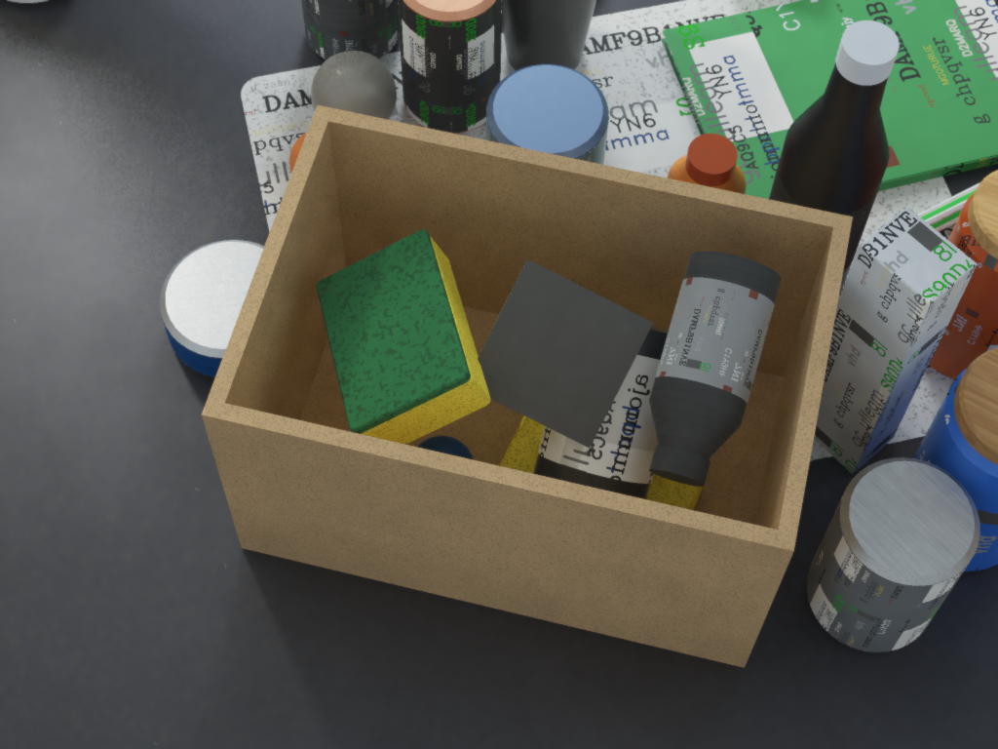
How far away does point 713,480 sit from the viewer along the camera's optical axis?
1.024 metres

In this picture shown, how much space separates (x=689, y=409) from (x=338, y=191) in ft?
0.851

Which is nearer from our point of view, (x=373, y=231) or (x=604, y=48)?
(x=373, y=231)

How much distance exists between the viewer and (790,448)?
86.4 cm

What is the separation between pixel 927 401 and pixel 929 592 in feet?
0.632

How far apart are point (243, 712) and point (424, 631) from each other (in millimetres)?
112

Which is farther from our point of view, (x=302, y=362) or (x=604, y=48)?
(x=604, y=48)

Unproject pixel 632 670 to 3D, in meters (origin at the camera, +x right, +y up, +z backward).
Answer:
(0.076, -0.168, -0.970)

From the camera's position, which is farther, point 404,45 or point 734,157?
point 404,45

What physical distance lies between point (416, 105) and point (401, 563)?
0.332 m

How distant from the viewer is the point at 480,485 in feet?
2.770

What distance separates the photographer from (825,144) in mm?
947

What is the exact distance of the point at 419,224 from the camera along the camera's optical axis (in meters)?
1.010

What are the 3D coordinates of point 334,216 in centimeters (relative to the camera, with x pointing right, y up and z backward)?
(-9.7, 9.3, -101.1)

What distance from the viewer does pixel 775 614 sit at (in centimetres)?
98.8

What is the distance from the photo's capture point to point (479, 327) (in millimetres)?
1073

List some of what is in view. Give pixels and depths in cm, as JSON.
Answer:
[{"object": "bottle", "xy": [709, 361], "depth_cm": 88.3}, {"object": "tile", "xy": [559, 353], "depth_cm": 91.3}]

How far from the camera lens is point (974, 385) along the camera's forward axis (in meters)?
0.895
